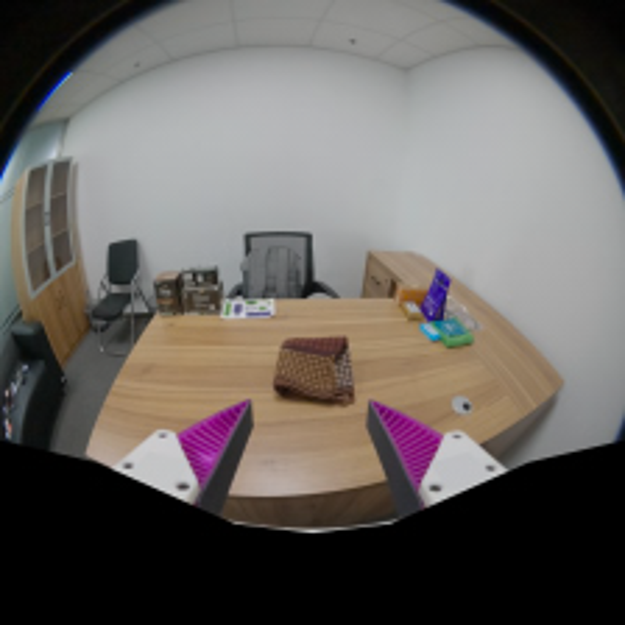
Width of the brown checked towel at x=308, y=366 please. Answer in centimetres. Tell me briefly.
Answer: The brown checked towel at x=308, y=366 measures 17.7 cm across.
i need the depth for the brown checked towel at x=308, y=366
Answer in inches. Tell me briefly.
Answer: Measured from the camera, the brown checked towel at x=308, y=366 is 22.9 in away.
